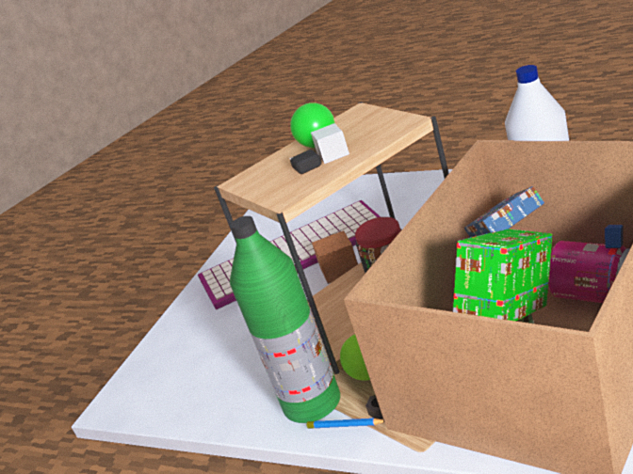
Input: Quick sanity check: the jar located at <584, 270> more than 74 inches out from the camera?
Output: no
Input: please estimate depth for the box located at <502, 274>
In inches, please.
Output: 37.8 inches
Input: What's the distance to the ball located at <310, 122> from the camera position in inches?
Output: 46.9 inches
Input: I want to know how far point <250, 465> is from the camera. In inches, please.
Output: 79.4 inches
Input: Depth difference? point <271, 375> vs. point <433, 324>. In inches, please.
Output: 7.7 inches
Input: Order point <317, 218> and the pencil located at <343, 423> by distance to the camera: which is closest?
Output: the pencil located at <343, 423>
